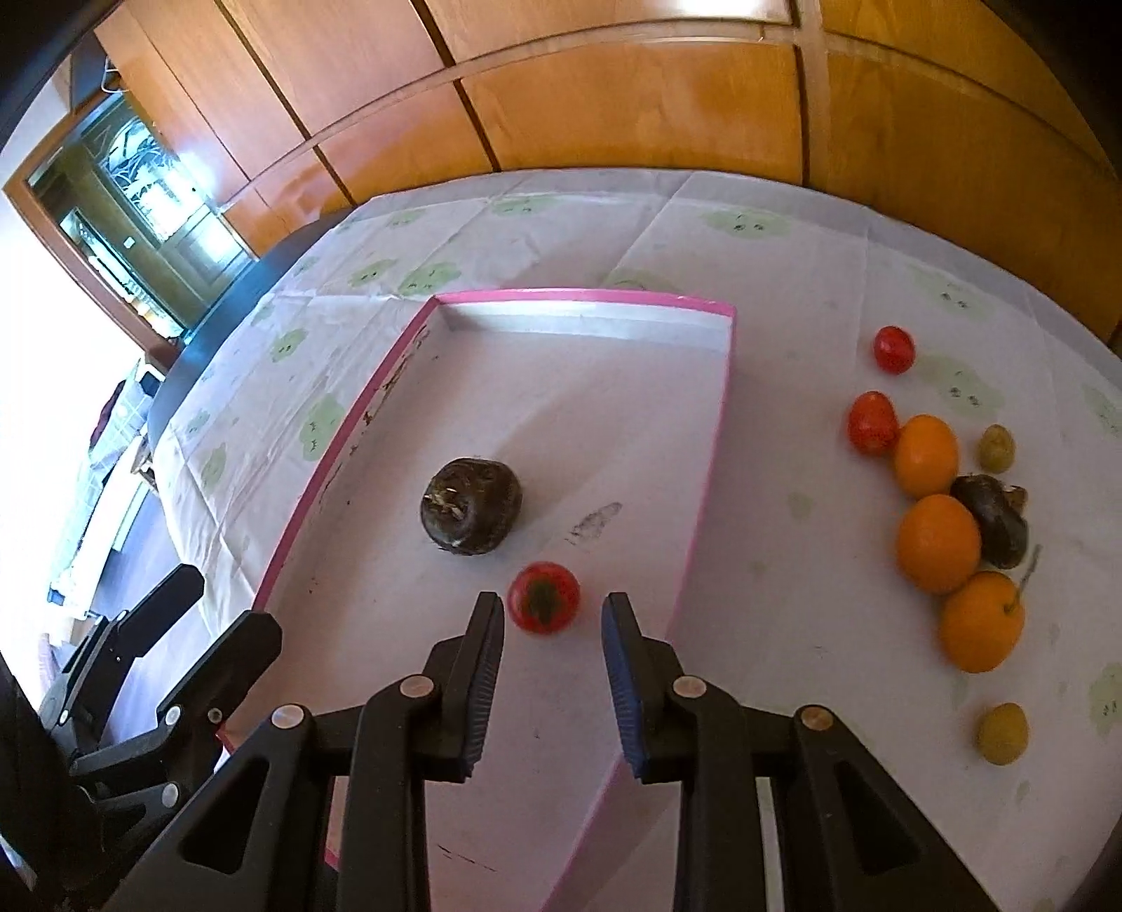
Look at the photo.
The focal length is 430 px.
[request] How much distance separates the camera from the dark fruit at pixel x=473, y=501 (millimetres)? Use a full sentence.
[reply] The depth of the dark fruit at pixel x=473, y=501 is 171 millimetres.
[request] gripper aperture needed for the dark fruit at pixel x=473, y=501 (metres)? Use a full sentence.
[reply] The width across the dark fruit at pixel x=473, y=501 works out to 0.04 metres.
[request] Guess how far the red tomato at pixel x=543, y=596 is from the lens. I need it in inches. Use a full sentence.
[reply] From where the picture was taken, the red tomato at pixel x=543, y=596 is about 6 inches away.
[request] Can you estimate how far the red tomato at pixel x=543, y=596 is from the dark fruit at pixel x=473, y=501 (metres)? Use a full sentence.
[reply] The vector from the dark fruit at pixel x=473, y=501 to the red tomato at pixel x=543, y=596 has a length of 0.05 metres.
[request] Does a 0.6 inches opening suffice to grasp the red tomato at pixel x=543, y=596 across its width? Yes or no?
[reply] no
